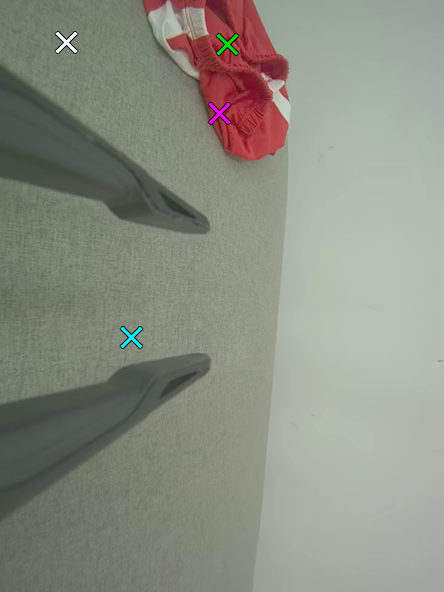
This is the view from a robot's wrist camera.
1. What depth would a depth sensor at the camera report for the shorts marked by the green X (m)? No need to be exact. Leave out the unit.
0.25
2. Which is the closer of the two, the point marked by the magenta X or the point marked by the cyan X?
point marked by the cyan X
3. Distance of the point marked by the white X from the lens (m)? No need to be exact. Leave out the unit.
0.17
